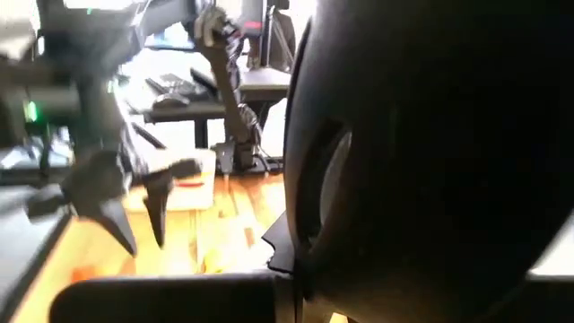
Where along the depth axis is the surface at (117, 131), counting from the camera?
About 31.0 cm
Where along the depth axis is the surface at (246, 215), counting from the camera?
About 62.3 cm
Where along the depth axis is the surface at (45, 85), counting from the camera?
About 25.6 cm
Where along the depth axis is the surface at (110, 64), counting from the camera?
About 29.0 cm
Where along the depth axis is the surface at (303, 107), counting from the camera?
About 6.9 cm
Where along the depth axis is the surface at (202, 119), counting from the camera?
About 110.7 cm
